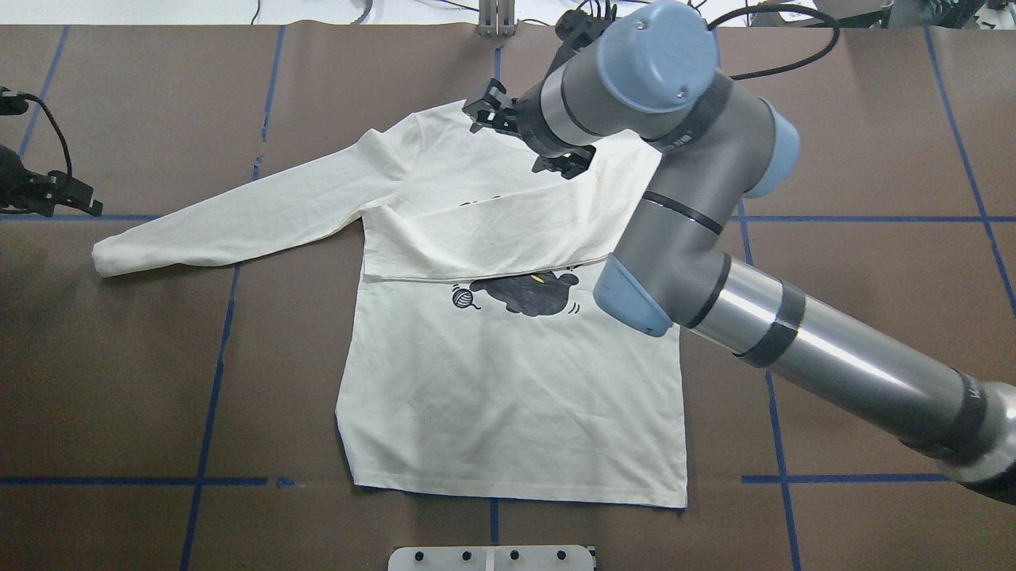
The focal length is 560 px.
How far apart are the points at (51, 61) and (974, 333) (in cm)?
160.7
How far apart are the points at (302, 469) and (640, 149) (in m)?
0.720
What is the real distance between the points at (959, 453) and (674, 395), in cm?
36.1
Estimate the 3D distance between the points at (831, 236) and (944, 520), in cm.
42.8
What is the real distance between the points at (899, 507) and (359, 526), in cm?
72.9
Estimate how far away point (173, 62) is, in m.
1.006
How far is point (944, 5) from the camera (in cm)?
115.2
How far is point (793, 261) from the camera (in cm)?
87.7
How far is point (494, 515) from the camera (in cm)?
74.2
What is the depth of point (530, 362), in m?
0.816
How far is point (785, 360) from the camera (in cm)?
46.4
